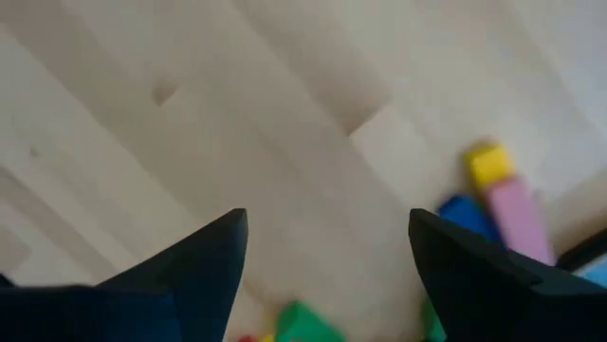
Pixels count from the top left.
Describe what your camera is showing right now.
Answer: A blurry view past two dark gripper fingers shows a pale wooden surface with several colourful blocks towards the bottom and right.
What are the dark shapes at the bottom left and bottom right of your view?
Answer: They look like the two black fingers of my gripper.
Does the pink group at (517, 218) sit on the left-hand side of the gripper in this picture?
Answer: No
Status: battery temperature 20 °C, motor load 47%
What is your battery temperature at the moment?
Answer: My battery temperature is 20 °C.
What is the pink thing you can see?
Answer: A blurry pink block
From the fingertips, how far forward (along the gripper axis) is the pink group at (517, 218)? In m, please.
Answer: 0.091
